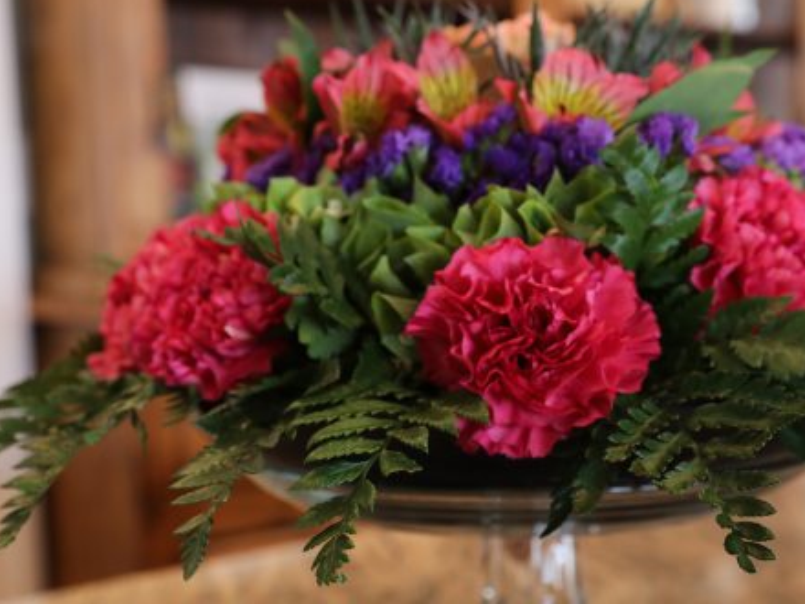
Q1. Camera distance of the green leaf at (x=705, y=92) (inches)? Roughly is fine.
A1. 19 in

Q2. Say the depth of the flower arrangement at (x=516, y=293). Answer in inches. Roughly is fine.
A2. 16 in

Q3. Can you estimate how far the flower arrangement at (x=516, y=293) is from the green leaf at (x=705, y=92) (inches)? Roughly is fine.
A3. 4 in

